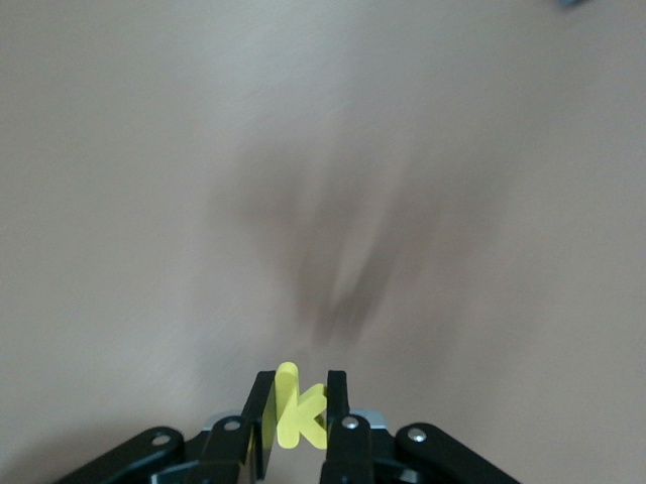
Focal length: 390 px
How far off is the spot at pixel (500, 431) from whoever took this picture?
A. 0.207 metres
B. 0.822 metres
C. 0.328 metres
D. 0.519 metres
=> A
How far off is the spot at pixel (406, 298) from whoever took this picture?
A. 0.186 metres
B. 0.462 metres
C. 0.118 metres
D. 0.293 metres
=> A
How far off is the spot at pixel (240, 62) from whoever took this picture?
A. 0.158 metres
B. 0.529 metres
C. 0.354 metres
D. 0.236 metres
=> A
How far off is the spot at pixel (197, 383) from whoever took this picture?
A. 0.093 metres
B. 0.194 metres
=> B
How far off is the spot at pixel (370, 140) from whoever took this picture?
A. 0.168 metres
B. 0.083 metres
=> A
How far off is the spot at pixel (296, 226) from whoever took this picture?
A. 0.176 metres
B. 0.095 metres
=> A
